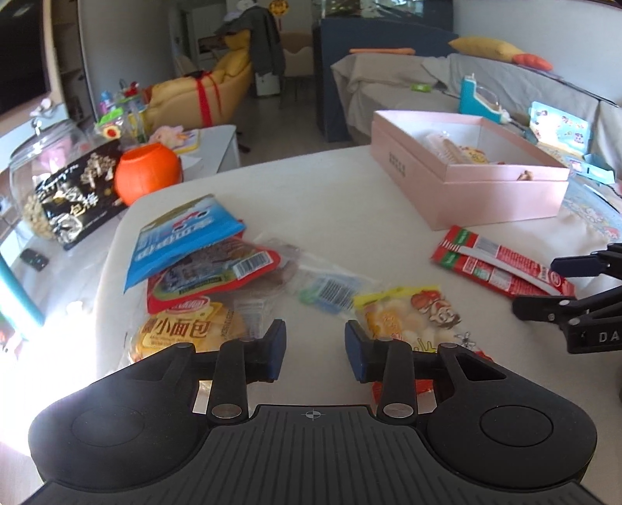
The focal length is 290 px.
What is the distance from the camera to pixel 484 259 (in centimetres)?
20.6

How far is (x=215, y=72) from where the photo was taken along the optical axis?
1467 millimetres

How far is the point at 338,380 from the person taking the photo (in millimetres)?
153

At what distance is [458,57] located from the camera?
4.078 feet

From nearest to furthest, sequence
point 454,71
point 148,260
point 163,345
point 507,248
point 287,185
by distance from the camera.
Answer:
point 163,345 → point 148,260 → point 507,248 → point 287,185 → point 454,71

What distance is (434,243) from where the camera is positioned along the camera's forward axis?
0.791 feet

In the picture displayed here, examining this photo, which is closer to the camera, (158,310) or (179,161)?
(158,310)

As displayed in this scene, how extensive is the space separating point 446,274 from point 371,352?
0.14 meters

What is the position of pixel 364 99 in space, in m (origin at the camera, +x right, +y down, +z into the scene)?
(0.273, -0.829, 1.357)

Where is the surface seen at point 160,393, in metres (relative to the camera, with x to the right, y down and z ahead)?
(-0.039, 0.035, 0.061)

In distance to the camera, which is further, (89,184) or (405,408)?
(89,184)

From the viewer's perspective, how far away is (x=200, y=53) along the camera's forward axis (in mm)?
4509

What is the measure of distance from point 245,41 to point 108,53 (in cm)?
210.1

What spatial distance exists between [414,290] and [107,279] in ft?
0.90

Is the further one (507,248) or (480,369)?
(507,248)

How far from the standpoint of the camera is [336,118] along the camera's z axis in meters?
1.80

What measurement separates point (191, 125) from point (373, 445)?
6.081 feet

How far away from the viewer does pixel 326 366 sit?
16.0 cm

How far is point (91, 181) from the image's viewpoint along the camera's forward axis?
488 millimetres

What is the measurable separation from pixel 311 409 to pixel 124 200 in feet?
2.00

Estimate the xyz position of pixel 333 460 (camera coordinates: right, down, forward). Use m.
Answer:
(0.004, 0.039, 0.045)

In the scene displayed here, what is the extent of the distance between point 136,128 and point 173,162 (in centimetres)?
19.3

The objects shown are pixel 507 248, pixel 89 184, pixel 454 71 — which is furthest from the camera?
pixel 454 71
